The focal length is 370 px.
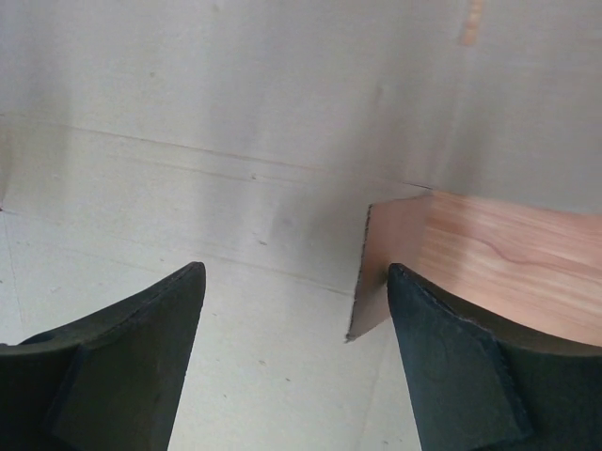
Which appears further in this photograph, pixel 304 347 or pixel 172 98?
pixel 304 347

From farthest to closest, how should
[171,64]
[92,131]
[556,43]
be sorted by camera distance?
[92,131], [171,64], [556,43]

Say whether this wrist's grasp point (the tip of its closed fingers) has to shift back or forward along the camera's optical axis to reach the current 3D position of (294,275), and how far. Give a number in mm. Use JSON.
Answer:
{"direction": "forward", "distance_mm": 47}

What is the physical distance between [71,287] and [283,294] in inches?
5.82

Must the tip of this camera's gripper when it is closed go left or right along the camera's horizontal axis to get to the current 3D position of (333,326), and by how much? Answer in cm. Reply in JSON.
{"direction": "right", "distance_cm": 2.5}

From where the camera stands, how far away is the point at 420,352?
11.1 centimetres

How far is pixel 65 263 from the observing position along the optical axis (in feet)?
0.775

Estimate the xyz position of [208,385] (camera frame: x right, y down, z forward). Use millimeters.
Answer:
(-58, 105, 234)

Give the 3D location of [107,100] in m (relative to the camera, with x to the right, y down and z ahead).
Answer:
(-0.102, -0.066, 0.195)

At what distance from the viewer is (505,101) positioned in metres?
0.149

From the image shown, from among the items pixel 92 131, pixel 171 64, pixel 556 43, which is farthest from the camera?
pixel 92 131

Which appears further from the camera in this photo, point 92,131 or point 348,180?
point 92,131

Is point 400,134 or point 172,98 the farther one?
point 172,98

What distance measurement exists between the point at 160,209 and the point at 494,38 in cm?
18.0

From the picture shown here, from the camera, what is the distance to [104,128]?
200 millimetres

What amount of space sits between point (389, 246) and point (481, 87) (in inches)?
2.98

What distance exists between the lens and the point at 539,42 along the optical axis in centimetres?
14.1

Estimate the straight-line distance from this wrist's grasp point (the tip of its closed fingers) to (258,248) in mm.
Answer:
50

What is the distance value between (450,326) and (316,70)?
0.123m

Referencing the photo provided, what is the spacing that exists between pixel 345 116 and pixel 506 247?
9.4cm

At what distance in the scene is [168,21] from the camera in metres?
0.175

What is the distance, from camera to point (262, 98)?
174 mm

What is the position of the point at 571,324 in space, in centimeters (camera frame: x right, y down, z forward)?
(12.6, 4.7, 16.7)

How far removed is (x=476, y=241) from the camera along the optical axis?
0.167 m

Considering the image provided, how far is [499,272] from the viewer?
169 millimetres

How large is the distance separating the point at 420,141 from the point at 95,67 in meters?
0.171

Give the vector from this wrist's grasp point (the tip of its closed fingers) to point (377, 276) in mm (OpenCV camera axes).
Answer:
(39, 2, 1)
